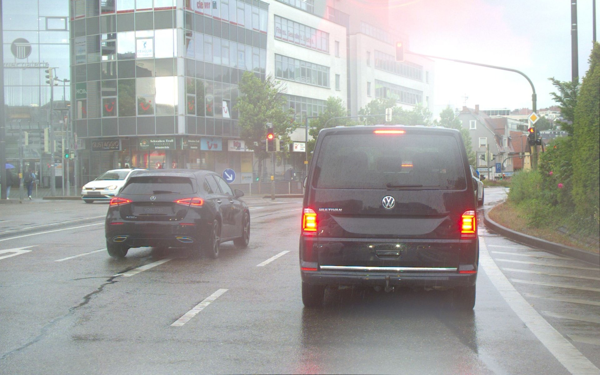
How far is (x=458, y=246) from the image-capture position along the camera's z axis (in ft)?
34.6

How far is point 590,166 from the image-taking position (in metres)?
19.2

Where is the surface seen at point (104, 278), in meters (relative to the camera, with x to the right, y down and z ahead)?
(-2.62, 1.27, 14.49)

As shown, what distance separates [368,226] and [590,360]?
2553mm

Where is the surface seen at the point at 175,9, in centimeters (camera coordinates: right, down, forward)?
(-914, -1284, 7959)

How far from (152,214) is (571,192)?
10.1 m

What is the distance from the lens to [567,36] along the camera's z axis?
3104 cm

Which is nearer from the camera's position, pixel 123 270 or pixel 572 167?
pixel 123 270

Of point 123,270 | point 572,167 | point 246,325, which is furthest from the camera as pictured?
point 572,167

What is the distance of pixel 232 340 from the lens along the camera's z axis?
401 inches

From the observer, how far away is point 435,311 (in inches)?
418

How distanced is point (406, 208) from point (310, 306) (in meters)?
1.36

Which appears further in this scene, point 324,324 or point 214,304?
point 214,304

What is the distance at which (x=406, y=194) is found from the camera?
10.6m

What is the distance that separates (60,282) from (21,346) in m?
4.84

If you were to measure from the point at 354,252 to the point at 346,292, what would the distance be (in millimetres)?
399

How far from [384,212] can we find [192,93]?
69598 millimetres

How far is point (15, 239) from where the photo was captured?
21587 mm

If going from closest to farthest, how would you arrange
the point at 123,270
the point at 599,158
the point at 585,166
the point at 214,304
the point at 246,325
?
the point at 246,325 → the point at 214,304 → the point at 123,270 → the point at 599,158 → the point at 585,166

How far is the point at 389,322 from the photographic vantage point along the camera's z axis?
10548mm

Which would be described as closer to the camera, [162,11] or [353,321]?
[353,321]

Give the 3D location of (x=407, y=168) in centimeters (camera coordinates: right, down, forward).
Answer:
(109, -15, 1067)

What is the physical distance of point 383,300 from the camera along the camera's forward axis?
10.6 m
